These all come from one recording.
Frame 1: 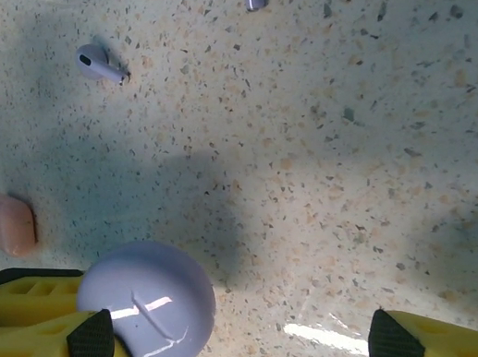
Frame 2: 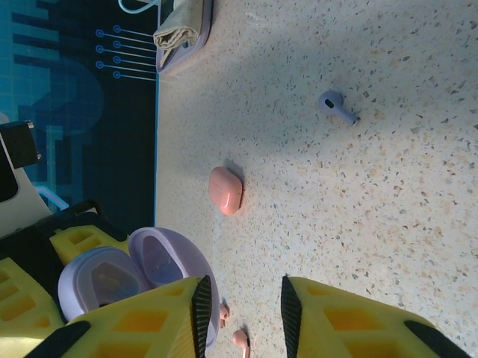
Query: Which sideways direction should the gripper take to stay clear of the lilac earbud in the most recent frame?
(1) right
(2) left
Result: (2)
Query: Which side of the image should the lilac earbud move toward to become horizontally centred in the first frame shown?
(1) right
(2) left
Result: (1)
